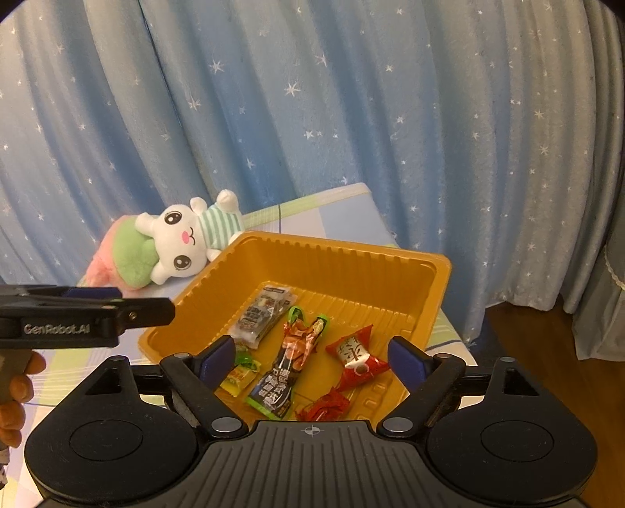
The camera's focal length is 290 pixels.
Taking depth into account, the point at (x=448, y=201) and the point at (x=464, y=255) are 172 mm apart.
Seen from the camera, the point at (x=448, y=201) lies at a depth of 726 mm.
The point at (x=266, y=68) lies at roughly 474 mm from the camera.
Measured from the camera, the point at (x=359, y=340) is 255 mm away.
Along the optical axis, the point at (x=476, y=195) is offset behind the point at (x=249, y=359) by 331 mm.
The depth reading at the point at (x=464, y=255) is 780 mm.
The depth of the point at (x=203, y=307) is 341 mm.
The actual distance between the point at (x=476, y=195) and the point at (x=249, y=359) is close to 640 mm.
